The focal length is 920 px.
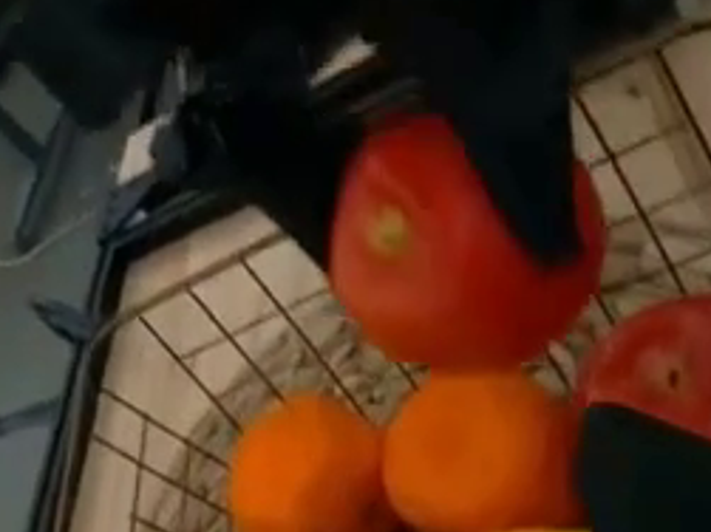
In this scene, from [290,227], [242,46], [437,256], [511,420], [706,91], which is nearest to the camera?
[437,256]

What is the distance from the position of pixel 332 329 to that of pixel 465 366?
26.2cm

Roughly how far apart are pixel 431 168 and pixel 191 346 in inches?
14.45

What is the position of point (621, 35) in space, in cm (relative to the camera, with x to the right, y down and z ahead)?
(14.6, -13.0, 55.5)

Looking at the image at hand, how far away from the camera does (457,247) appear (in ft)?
0.809

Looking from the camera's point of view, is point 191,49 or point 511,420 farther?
point 511,420

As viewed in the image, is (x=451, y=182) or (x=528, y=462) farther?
(x=528, y=462)

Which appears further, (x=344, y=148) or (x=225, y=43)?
(x=344, y=148)

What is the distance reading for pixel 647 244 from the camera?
0.452m

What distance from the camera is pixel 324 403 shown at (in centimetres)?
39.2

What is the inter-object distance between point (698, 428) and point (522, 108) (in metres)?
0.126

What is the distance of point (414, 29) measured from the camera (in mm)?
228

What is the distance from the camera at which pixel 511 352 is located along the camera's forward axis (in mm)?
258

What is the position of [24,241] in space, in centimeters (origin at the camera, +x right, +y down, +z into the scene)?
(-106.6, -7.9, 282.8)

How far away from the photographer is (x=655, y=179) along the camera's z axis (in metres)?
0.482

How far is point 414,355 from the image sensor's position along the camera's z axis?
0.267m

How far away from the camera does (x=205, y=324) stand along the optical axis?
599 mm

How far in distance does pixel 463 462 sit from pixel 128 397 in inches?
12.14

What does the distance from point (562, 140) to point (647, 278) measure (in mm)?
216

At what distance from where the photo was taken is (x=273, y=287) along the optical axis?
1.911 feet

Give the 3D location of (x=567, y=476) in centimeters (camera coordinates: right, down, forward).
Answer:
(7.3, 7.5, 34.0)

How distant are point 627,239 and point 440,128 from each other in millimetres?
226

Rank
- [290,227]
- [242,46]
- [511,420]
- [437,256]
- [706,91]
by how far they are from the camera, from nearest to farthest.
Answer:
[437,256]
[242,46]
[290,227]
[511,420]
[706,91]
